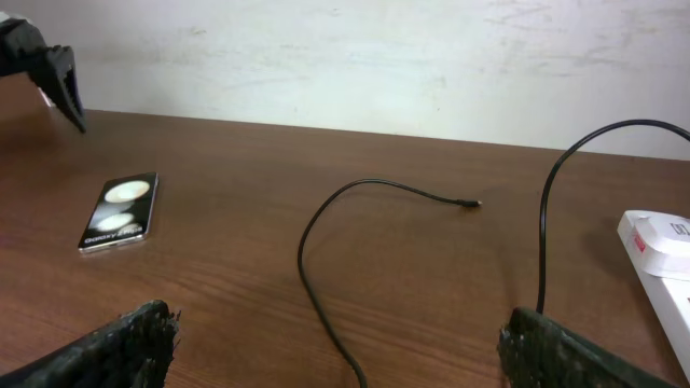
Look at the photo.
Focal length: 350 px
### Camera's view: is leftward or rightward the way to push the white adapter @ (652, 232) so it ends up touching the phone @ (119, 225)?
leftward

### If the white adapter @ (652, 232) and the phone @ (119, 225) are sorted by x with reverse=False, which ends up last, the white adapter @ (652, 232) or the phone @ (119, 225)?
the white adapter

